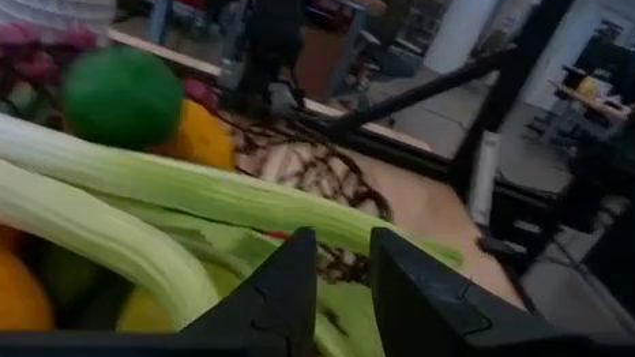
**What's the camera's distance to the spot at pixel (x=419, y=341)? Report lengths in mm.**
About 75 mm.

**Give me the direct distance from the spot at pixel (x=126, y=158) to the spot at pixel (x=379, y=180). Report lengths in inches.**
19.4 in or so.

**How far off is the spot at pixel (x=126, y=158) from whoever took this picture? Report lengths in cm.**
About 19.5 cm.

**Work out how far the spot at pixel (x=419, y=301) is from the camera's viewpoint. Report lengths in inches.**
Depth: 2.9 in.

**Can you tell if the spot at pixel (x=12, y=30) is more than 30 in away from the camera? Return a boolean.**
false

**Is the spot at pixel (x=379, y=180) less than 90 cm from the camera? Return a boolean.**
true

